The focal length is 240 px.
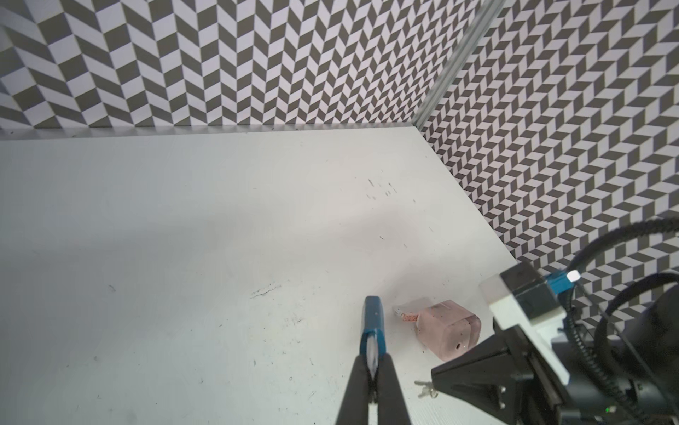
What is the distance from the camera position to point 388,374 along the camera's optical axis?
0.080 m

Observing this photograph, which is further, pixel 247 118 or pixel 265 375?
pixel 247 118

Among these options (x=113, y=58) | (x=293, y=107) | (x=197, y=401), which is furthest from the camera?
(x=293, y=107)

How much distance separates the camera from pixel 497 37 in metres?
0.591

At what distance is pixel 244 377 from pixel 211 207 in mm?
224

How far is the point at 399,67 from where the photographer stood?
584 millimetres

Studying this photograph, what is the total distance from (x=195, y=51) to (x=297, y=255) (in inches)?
12.38

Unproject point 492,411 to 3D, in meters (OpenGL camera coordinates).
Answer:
(0.118, -0.157, -0.226)

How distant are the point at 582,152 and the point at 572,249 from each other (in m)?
0.221

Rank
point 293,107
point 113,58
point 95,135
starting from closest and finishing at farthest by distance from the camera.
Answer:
point 113,58 → point 95,135 → point 293,107

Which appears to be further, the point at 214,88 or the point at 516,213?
the point at 516,213

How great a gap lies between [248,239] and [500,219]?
0.676 meters

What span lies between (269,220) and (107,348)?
0.217 m

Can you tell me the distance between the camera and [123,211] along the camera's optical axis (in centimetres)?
29.9

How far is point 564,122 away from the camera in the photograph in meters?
0.548

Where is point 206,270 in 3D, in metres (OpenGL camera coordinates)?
(-0.208, -0.046, -0.307)

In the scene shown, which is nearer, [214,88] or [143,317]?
[143,317]

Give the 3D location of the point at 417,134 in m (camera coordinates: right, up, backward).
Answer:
(0.161, 0.286, -0.736)

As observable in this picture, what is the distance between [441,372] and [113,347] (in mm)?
331

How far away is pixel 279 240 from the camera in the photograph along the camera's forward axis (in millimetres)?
370

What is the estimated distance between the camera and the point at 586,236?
0.577 metres

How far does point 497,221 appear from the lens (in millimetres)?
717

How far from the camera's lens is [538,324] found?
0.189 metres
